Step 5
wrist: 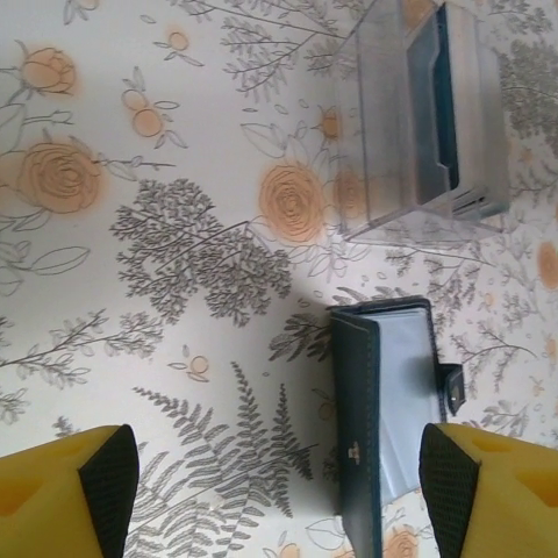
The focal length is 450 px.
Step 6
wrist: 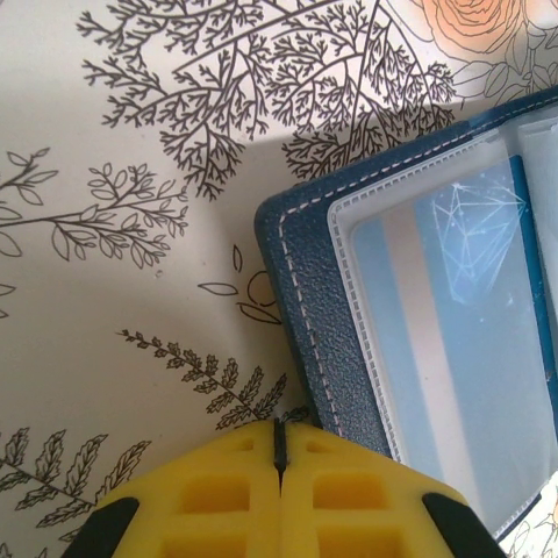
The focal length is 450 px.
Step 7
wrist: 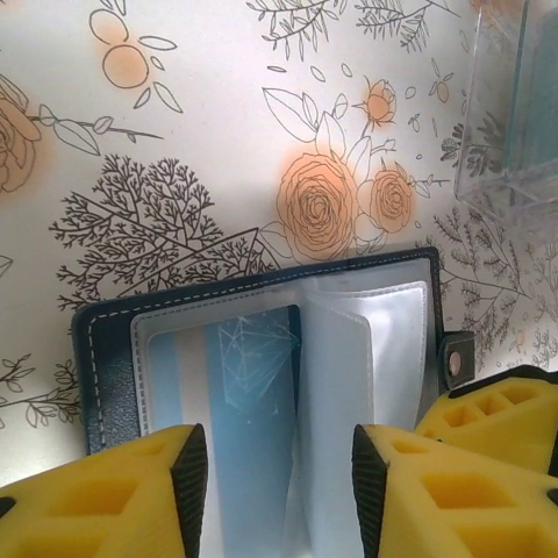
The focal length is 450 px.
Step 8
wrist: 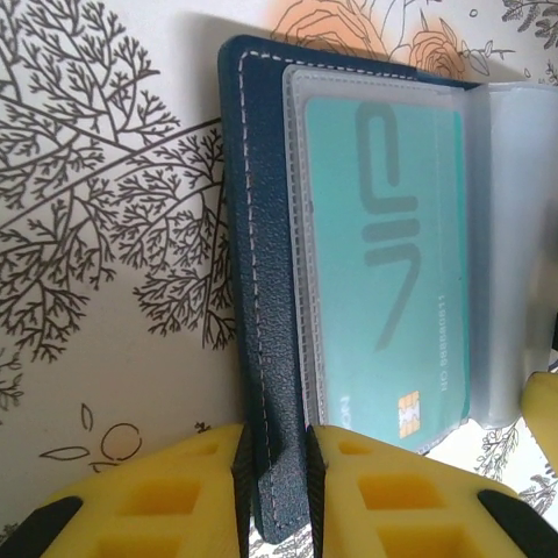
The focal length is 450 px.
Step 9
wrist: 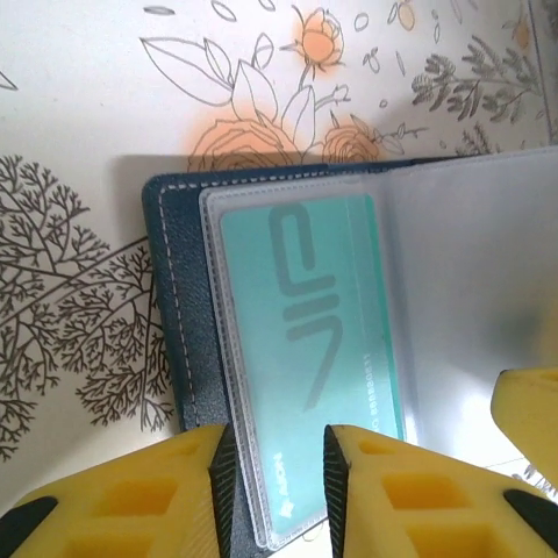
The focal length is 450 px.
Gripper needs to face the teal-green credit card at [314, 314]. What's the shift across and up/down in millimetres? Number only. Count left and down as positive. -10, -9
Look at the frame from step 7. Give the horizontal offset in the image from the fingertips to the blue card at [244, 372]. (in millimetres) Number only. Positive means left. 10
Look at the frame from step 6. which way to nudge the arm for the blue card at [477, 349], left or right right
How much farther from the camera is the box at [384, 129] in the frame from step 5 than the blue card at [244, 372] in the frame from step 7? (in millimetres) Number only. 94
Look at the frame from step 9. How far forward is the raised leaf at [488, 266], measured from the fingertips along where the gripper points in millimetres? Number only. 49
